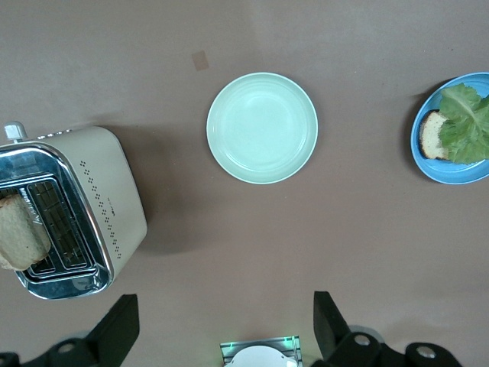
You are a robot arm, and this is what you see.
Depth-wise, along the approach, the toaster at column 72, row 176 lies in front of the fingers by 245 mm.
The along-axis distance from the fingertips to the pale mint-green plate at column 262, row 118 works out to 390 mm.
For a straight-on approach to the pale mint-green plate, shift the end effector 38 mm right and 152 mm up.
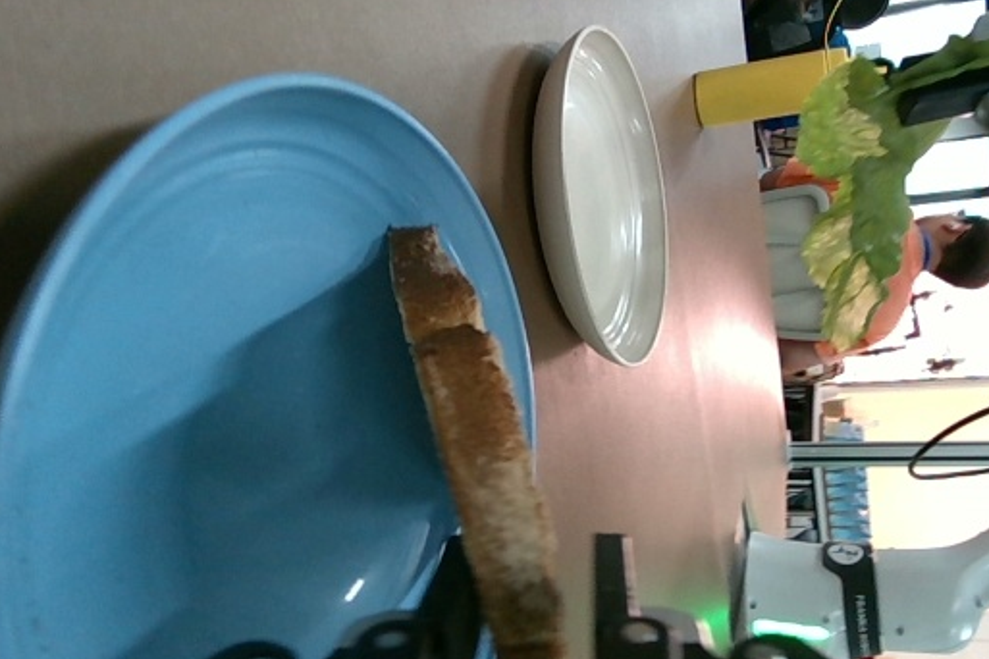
Depth-wise, along the approach, the blue plate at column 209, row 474 lies in front of the fingers by 12 mm.
For a straight-on approach to the blue plate, shift the end effector 78 mm left and 19 mm up.
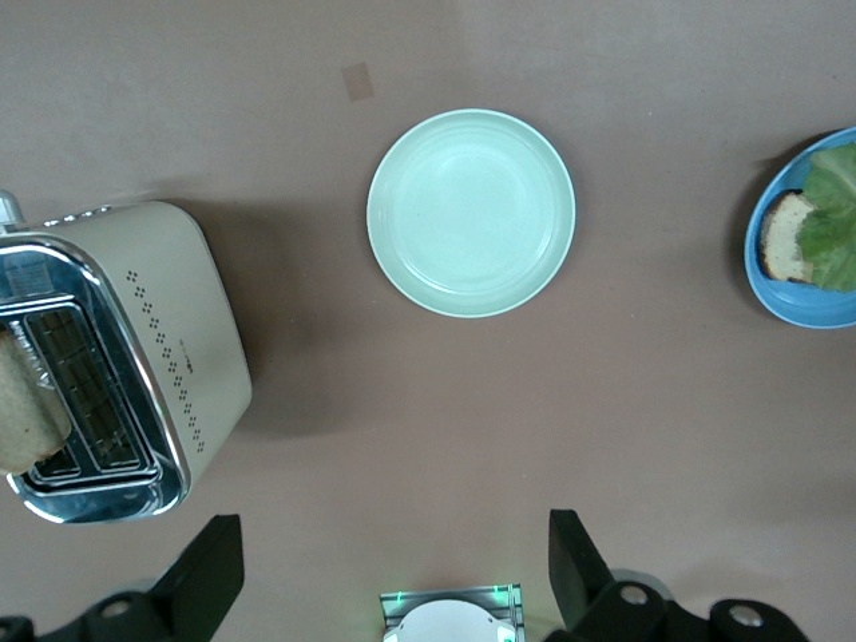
Depth-wise, along the approach, the pale mint-green plate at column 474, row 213 lies in front of the fingers by 360 mm.
For a straight-on approach to the pale mint-green plate, shift the end effector 51 mm right and 143 mm up.
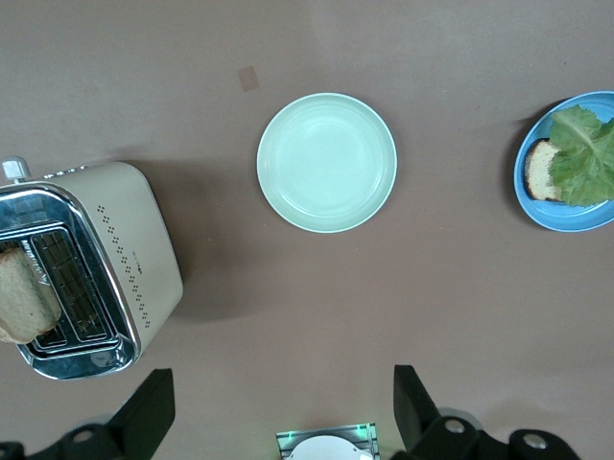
Depth-wise, along the approach, the pale mint-green plate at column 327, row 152 lies in front of the fingers by 390 mm.
For a straight-on approach to the pale mint-green plate, shift the end effector 35 mm right and 147 mm up.
